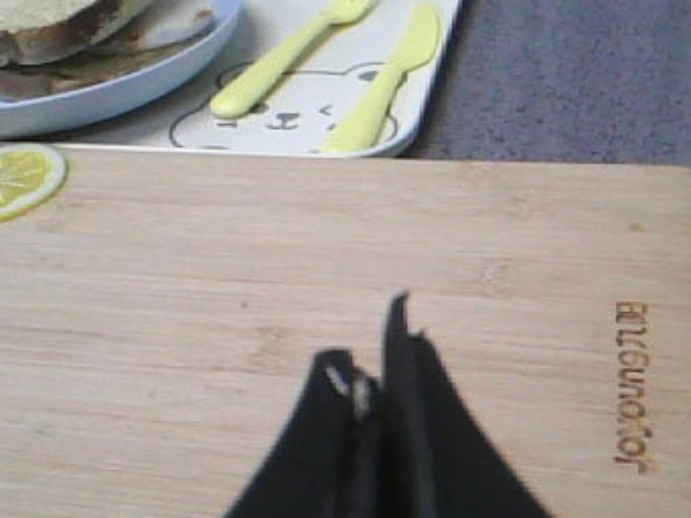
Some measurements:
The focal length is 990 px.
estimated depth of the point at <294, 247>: 38.5 centimeters.
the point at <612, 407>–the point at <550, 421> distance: 1.9 centimeters.
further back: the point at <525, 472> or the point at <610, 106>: The point at <610, 106>.
